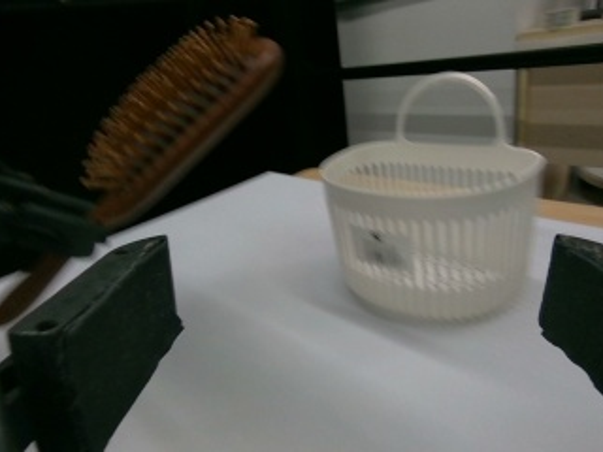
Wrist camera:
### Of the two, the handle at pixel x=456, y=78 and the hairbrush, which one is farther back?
handle

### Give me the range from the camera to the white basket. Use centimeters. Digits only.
24.4

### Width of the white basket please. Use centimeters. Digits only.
16.1

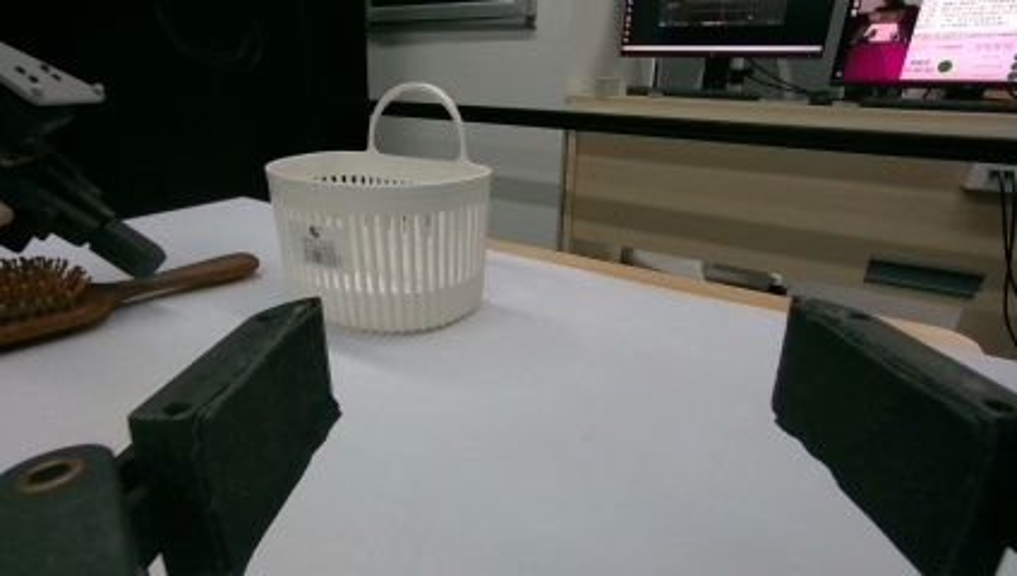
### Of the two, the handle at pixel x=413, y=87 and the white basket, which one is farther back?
handle

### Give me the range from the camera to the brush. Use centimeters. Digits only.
32.2

